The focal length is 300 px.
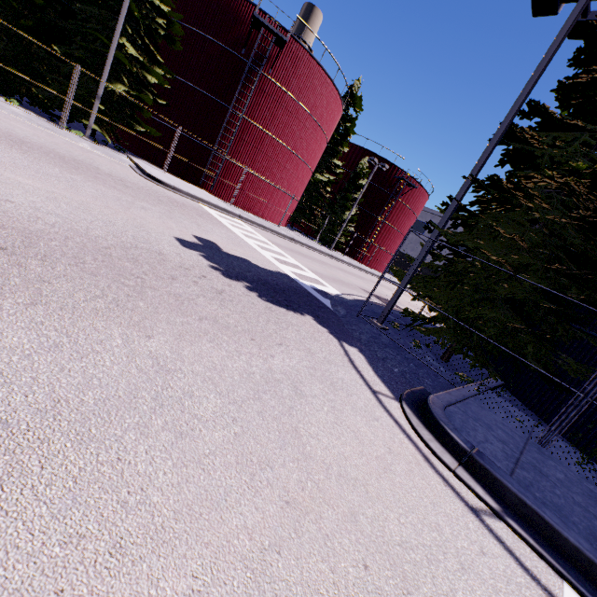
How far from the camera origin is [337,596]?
6.68ft

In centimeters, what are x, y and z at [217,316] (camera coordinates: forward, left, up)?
(498, 135, -30)

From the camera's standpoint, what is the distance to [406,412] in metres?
5.05

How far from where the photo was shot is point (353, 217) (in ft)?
111

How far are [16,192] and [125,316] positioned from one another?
4184mm

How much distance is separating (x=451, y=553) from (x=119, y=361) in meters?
3.73

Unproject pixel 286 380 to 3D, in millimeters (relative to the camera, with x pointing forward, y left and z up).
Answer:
(4242, 166, -1160)

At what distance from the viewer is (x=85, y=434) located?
2.19m

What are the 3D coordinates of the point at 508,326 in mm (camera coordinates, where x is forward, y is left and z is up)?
(8172, -5759, -779)

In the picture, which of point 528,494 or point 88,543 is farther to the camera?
point 528,494

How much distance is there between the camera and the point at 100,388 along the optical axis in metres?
2.61

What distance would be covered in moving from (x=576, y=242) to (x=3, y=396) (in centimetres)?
1018

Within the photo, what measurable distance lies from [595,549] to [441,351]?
8.01 metres

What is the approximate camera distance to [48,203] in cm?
582

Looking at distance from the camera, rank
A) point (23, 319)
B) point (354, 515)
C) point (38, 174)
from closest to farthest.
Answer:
point (354, 515)
point (23, 319)
point (38, 174)

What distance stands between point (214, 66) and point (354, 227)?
22799 mm

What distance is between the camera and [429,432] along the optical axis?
4789 mm

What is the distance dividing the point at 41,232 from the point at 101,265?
3.47 ft

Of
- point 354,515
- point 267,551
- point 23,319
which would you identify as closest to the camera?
point 267,551

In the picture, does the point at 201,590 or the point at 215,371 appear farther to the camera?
the point at 215,371

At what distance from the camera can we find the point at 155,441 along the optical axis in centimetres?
241

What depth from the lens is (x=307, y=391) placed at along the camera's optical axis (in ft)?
13.9

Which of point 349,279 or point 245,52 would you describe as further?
point 245,52
